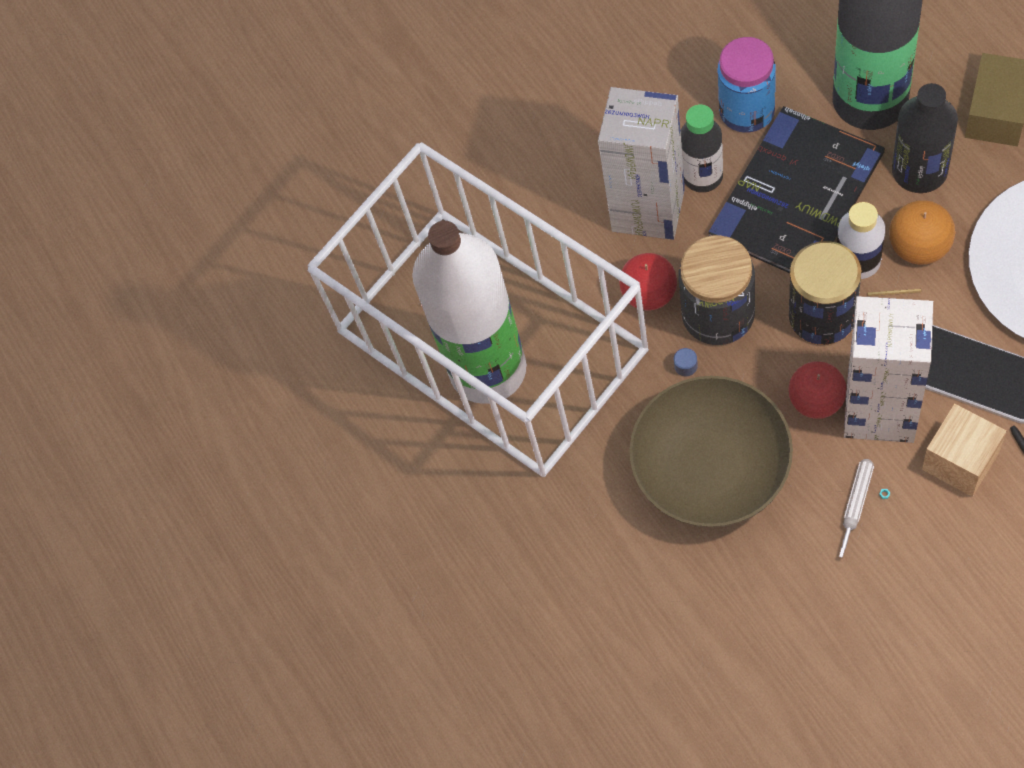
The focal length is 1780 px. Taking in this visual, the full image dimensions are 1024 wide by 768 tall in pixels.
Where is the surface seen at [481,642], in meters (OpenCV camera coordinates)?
(-0.032, 0.272, 1.874)

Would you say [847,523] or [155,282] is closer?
[847,523]

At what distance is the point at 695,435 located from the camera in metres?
1.94

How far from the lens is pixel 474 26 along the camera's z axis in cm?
219.7

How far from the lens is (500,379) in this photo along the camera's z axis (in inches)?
76.39

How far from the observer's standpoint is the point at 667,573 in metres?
1.88

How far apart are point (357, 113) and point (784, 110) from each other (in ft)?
1.68

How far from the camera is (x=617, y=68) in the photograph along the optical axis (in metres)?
2.15

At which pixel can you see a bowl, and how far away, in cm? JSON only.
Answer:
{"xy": [711, 451], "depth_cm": 192.5}

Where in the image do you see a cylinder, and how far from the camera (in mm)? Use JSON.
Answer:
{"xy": [685, 362], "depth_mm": 1952}

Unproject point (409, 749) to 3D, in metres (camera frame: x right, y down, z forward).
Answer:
(-0.106, 0.376, 1.837)

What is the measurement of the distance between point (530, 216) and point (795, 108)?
398 millimetres

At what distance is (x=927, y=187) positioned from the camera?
2.01m

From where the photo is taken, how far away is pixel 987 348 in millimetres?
1929

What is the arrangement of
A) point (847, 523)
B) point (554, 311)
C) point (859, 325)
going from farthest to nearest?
point (554, 311) > point (847, 523) > point (859, 325)

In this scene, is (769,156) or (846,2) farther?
(769,156)

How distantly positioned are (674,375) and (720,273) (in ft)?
0.47

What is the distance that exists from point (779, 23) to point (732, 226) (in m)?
0.29

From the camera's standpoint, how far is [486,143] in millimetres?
2125
